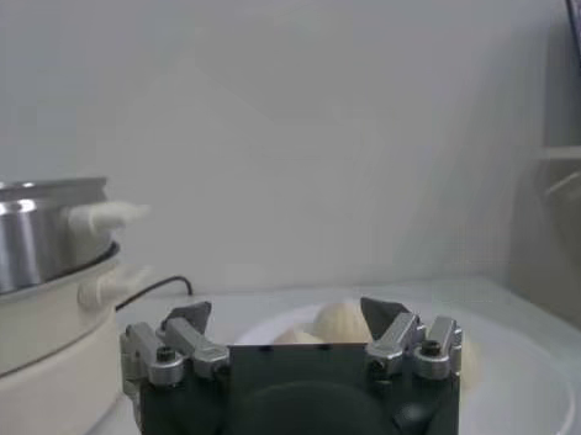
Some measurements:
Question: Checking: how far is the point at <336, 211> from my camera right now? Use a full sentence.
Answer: The point at <336, 211> appears at a camera distance of 74.1 centimeters.

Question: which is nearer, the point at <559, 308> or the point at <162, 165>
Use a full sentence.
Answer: In the depth comparison of the point at <559, 308> and the point at <162, 165>, the closer one is the point at <162, 165>.

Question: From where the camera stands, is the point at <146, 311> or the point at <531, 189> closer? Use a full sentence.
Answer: Between the point at <146, 311> and the point at <531, 189>, the lens is nearest to the point at <146, 311>.

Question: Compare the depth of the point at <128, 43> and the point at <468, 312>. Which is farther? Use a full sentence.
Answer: Of the pair the point at <128, 43> and the point at <468, 312>, the one farther out is the point at <128, 43>.

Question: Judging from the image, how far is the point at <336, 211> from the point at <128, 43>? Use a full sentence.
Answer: A straight line from the point at <336, 211> to the point at <128, 43> would be 45.4 centimeters long.

